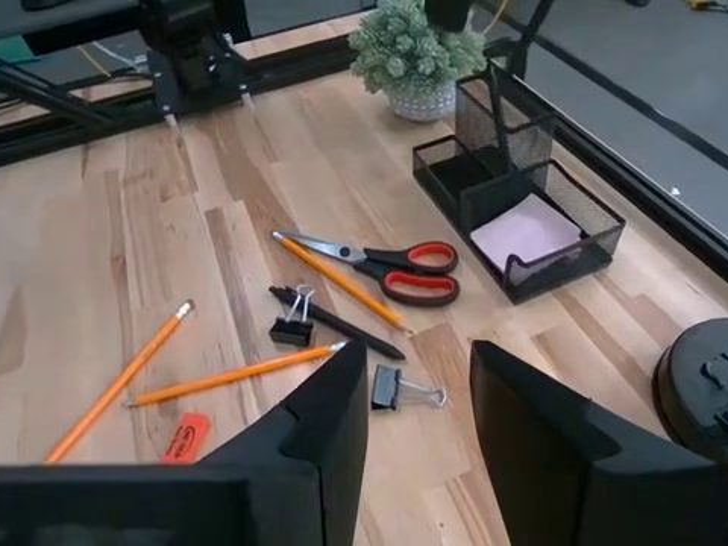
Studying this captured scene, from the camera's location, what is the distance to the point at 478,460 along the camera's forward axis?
338 millimetres

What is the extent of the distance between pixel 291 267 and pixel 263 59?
0.420m

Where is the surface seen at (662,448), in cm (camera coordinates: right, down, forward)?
(3.7, 2.2, 6.0)

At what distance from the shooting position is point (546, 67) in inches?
90.85

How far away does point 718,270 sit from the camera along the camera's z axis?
0.416 metres

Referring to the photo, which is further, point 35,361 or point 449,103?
point 449,103

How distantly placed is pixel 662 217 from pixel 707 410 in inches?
8.20

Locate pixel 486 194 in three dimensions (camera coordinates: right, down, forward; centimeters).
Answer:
(11.3, -7.2, 45.1)

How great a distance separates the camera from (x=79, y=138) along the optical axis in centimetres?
66.0

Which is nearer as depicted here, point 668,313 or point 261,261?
point 668,313

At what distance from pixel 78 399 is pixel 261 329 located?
0.154 meters

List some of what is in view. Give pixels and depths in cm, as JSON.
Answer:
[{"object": "green spiky plant", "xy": [413, 55], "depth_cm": 52.8}]

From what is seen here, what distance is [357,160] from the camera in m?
0.577

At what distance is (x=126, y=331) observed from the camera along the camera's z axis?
0.443 meters

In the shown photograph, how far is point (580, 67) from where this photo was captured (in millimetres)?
2279

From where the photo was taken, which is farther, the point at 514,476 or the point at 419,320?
the point at 419,320

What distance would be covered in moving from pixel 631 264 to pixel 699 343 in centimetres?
10.4

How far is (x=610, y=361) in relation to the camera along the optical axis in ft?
1.232
